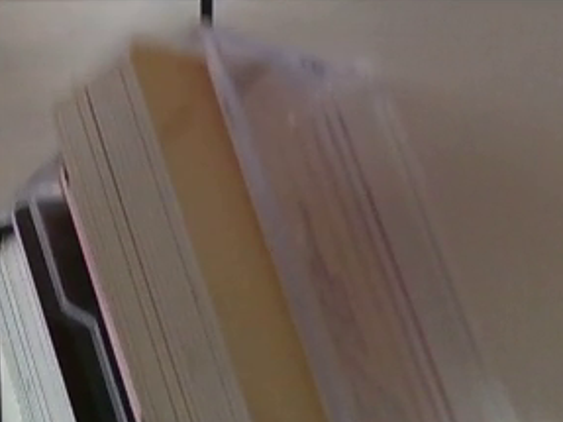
Prompt: Is it the case that point (534, 344) lies farther from the camera than point (77, 2)? (Y/N)
Response: N

Prompt: Is it the case that point (405, 269) lies farther from the camera than point (130, 199)? (Y/N)
Response: Y

Prompt: Is it the case that point (99, 230) lies farther from the camera than point (287, 22)? (Y/N)
Response: N

Prompt: What's the distance to point (48, 358) from the camera position, in inches?
Response: 5.3 inches

